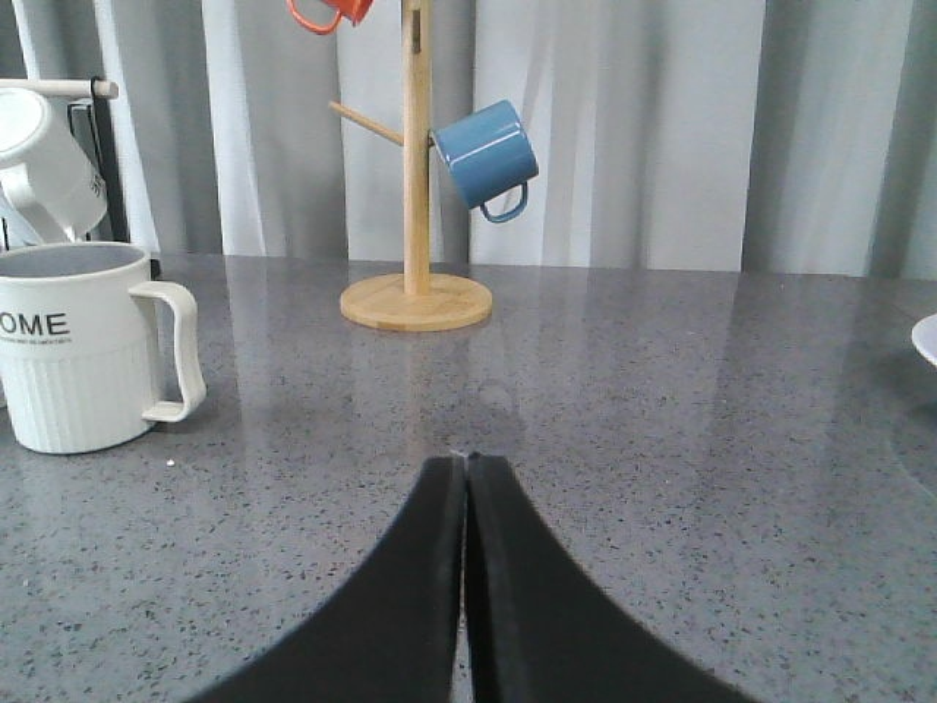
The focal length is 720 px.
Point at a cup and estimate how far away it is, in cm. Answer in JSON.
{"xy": [79, 350], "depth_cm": 36.5}
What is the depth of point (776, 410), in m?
0.45
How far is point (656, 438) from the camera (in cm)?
41.2
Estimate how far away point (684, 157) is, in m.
0.71
